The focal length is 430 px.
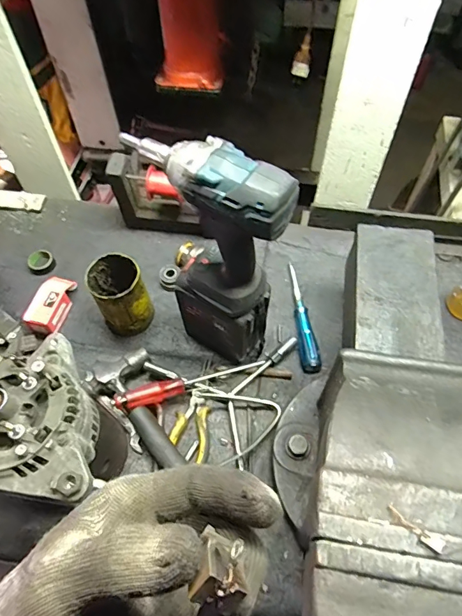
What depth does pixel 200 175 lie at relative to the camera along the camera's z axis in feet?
1.256

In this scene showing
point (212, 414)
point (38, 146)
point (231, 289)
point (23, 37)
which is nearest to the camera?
point (231, 289)

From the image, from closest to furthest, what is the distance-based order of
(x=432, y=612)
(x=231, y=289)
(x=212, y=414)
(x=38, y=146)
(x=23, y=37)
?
(x=432, y=612) → (x=231, y=289) → (x=212, y=414) → (x=38, y=146) → (x=23, y=37)

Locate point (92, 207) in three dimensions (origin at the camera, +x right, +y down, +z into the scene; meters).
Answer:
(-0.260, -0.189, 0.810)

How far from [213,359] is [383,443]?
356 mm

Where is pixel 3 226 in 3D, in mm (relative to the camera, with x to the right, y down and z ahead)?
(-422, -152, 800)

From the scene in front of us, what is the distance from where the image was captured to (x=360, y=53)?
0.630 m

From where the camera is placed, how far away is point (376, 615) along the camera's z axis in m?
0.263

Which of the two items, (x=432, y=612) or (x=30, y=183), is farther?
(x=30, y=183)

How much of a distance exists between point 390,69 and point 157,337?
53.5 cm

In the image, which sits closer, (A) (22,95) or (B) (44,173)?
(A) (22,95)

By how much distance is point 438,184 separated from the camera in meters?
1.011

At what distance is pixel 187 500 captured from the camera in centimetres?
21.6

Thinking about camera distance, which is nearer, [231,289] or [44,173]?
[231,289]

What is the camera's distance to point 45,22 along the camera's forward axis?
97.2 cm

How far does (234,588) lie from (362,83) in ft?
2.303

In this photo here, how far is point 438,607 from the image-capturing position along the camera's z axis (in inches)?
10.34

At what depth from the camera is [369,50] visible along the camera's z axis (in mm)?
625

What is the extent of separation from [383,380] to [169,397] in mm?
300

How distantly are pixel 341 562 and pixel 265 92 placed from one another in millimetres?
2369

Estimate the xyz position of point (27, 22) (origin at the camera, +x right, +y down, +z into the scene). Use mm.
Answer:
(-525, -739, 1113)

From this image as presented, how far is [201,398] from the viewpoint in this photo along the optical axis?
60.0cm

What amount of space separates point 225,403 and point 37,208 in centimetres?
51.8
